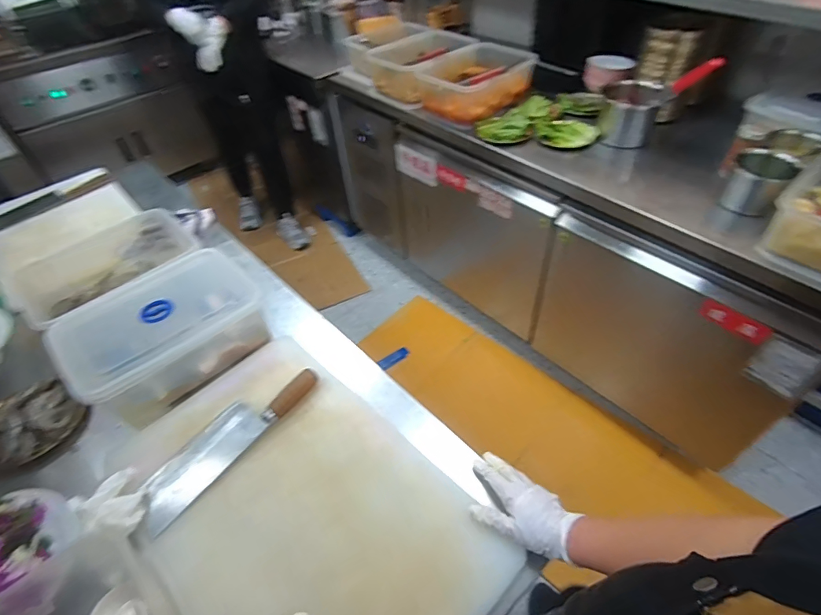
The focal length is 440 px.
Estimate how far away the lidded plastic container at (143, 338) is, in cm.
77.2
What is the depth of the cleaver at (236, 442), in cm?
66.6
